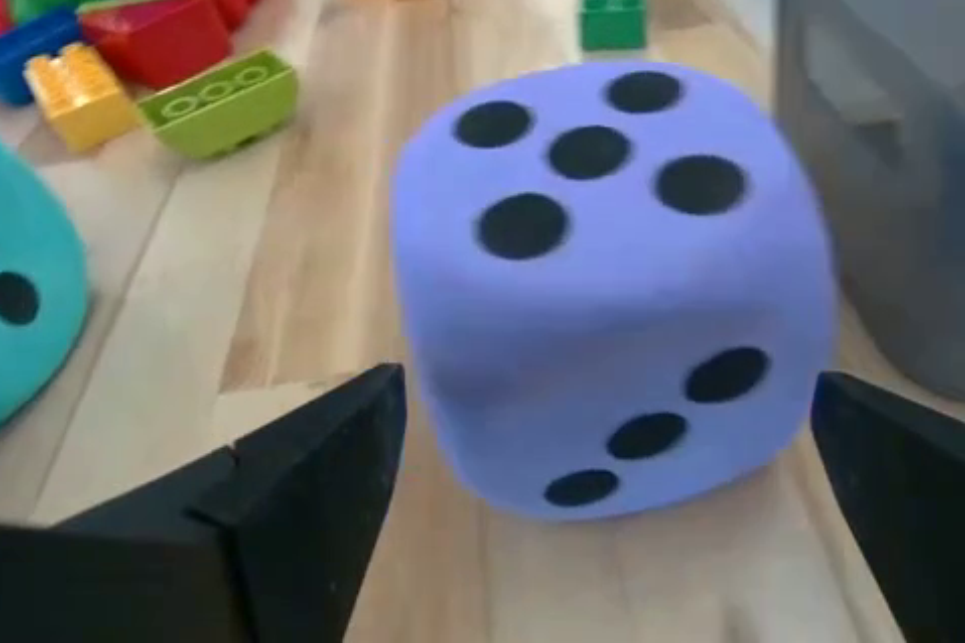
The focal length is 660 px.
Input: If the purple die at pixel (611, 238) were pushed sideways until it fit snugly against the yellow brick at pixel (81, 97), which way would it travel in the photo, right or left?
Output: Left
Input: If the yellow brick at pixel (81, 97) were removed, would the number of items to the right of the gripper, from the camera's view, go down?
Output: No
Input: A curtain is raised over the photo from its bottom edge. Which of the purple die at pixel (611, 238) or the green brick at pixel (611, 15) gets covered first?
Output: The purple die
